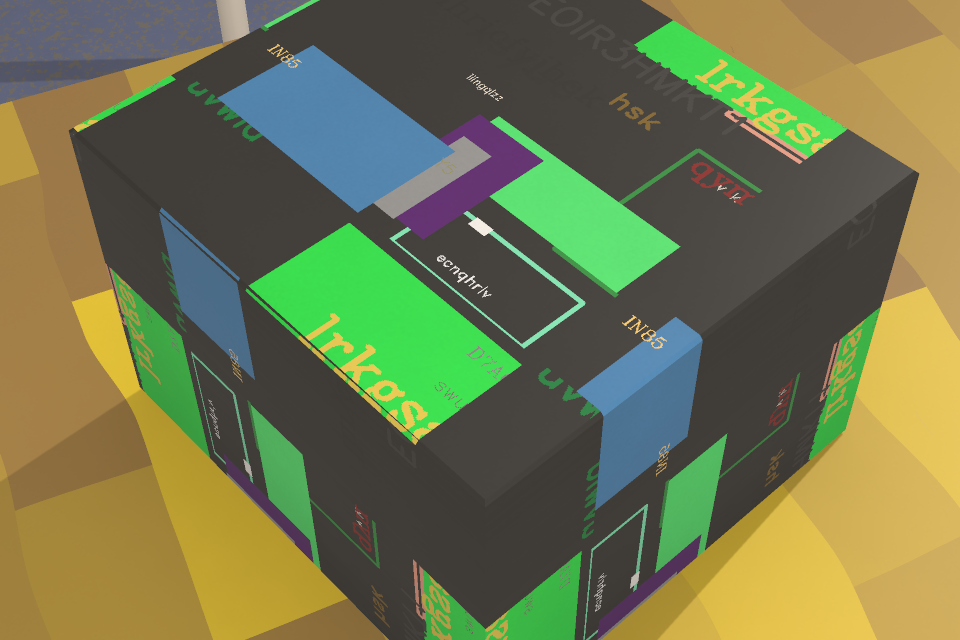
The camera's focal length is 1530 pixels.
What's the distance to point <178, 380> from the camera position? approximately 35 centimetres
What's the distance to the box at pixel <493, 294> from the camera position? approximately 28 centimetres
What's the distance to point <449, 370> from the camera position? approximately 27 centimetres
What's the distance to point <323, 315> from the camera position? approximately 28 centimetres
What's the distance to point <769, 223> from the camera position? approximately 29 centimetres
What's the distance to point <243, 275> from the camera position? approximately 28 centimetres
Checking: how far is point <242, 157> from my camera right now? approximately 30 centimetres
